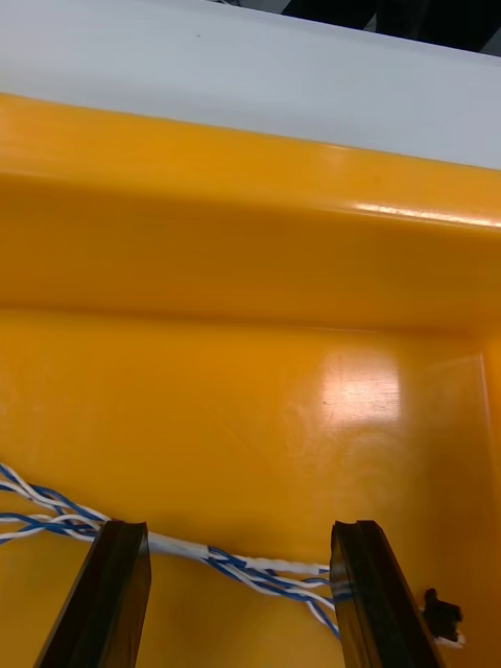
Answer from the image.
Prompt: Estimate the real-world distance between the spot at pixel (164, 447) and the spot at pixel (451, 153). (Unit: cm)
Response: 16.7

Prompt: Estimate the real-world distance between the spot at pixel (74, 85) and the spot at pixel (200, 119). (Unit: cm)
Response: 4.7

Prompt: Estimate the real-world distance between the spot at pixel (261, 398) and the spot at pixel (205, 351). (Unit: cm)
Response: 2.3

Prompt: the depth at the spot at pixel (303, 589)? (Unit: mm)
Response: 120

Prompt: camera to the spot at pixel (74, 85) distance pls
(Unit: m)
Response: 0.148

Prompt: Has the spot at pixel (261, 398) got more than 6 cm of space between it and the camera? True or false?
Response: true

